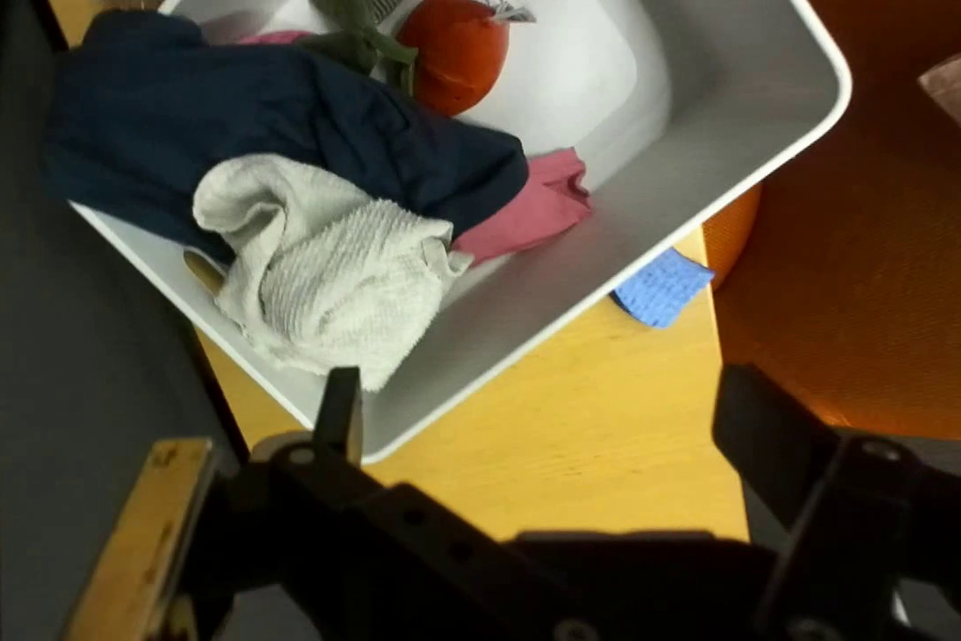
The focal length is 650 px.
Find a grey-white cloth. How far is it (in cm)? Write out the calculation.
Position in the image: (337, 276)
Endpoints: (201, 227), (430, 323)
Apparent size = sqrt((430 - 201)^2 + (323 - 227)^2) = 248 px
Physical size: about 17.0 cm
Depth = focal length * physical size / apparent size = 650 * 17.0 / 248 = 44.6 cm
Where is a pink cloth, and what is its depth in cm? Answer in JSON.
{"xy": [532, 208], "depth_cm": 49.4}
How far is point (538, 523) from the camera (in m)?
0.66
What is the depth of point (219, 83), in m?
0.39
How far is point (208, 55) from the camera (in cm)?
38.4
